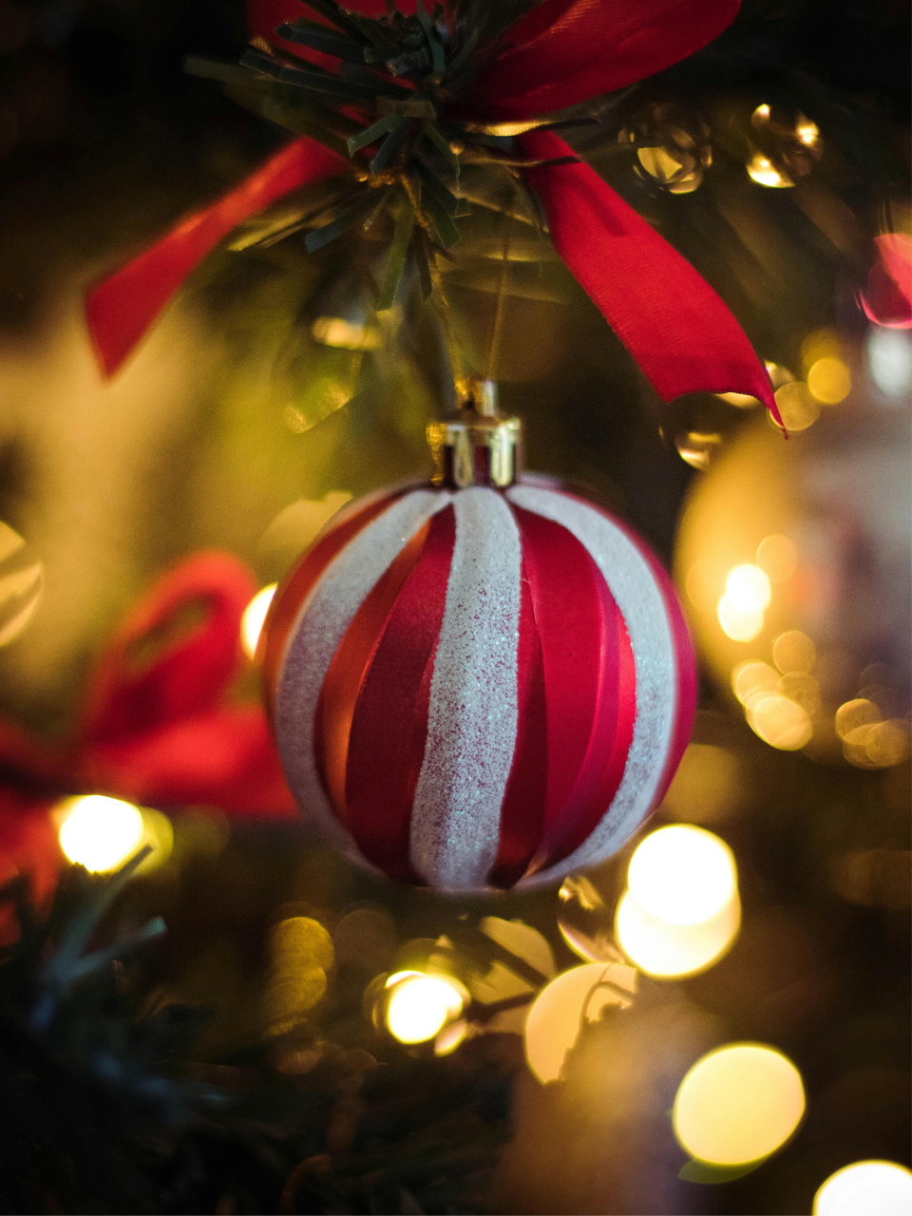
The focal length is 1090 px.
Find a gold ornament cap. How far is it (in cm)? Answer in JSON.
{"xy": [477, 443], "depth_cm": 15.7}
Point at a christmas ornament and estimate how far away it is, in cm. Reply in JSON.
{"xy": [478, 672], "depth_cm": 14.2}
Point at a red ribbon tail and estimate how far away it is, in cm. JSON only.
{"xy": [643, 285], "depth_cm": 14.9}
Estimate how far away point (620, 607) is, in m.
0.149
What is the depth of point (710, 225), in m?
0.188
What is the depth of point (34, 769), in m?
0.210
